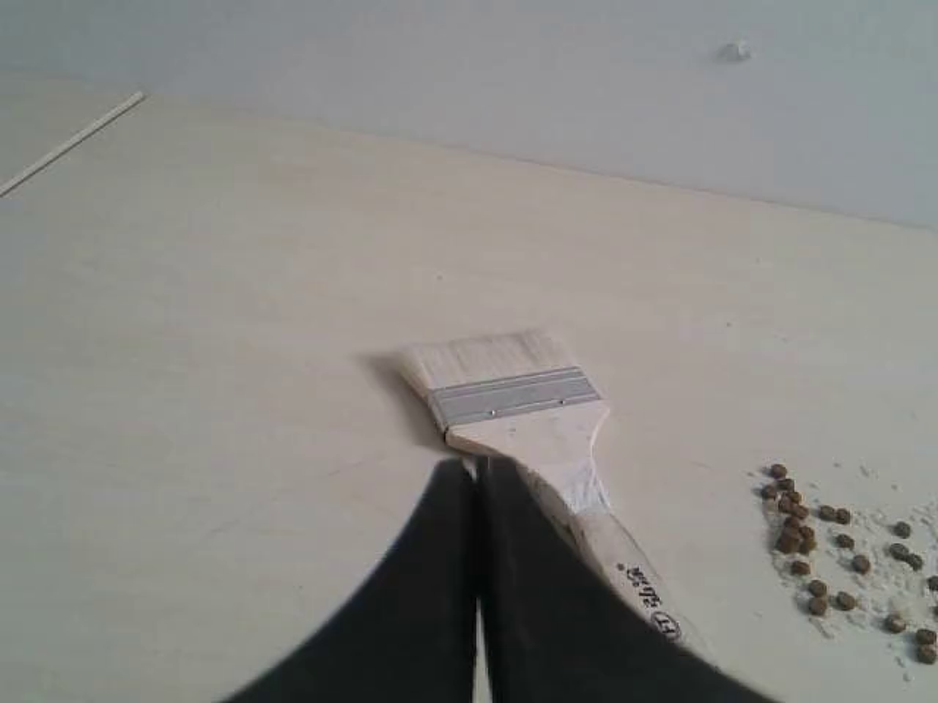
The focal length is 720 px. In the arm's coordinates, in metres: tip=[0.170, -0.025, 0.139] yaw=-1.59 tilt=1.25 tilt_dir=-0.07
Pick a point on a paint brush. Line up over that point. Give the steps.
Paint brush: at (512, 394)
Going straight down, the gripper lands: below the image
Error right in the image: about 0.055 m
Error up in the image: about 0.214 m
Image right, in the arm's axes = (cos(yaw), sin(yaw)) = (cos(-1.59), sin(-1.59)) = (-0.019, -1.000)
Image up, in the arm's axes = (-sin(yaw), cos(yaw)) = (1.000, -0.019)
Move = error right * image right + error up * image up = 0.055 * (-0.019, -1.000) + 0.214 * (1.000, -0.019) = (0.213, -0.059) m
Goal = tip + move = (0.170, -0.025) + (0.213, -0.059) = (0.383, -0.084) m
Distance to move = sqrt(0.213^2 + (-0.059)^2) = 0.221 m
Lined up before the move (within 0.02 m)? 0.221 >= 0.02, so no
